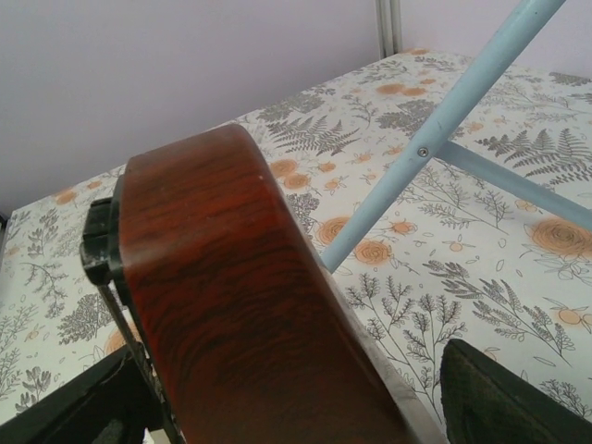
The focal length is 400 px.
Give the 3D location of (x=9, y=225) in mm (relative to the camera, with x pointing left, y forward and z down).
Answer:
(377, 513, 4)

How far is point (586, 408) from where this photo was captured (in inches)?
8.00

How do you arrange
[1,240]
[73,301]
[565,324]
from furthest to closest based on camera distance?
[1,240], [73,301], [565,324]

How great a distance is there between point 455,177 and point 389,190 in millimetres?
207

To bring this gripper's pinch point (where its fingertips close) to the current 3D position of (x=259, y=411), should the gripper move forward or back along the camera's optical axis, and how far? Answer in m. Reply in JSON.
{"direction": "back", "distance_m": 0.022}

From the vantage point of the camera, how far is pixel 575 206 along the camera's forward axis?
216mm

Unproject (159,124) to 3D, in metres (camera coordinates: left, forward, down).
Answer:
(0.218, 0.631, -0.156)

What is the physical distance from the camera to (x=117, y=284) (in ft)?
0.20

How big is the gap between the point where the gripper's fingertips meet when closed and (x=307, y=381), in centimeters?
2.3

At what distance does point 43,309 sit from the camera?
36.0 cm

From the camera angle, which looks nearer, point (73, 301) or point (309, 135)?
point (73, 301)

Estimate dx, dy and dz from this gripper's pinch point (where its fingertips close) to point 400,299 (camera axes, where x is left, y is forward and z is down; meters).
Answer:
(-0.073, 0.189, 0.020)

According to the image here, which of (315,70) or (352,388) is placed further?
(315,70)

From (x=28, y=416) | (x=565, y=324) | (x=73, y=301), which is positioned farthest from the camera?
(x=73, y=301)

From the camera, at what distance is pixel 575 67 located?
1.620 ft

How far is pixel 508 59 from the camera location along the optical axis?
16.2cm

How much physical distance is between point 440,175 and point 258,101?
39.6 cm

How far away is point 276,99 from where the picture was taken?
0.70 metres

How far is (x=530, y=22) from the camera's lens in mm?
152

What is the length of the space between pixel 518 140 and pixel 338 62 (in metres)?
0.41

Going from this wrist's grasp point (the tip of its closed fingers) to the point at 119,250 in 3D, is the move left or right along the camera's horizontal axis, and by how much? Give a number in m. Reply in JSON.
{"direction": "left", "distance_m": 0.029}

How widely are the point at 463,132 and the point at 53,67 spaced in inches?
21.21

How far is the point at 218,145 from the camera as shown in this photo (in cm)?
7.6

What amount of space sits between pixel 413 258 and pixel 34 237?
0.44m

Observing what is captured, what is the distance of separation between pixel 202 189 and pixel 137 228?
12mm

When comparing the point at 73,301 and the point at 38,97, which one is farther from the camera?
the point at 38,97

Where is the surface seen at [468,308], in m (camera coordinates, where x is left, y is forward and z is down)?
(-0.115, 0.265, 0.058)
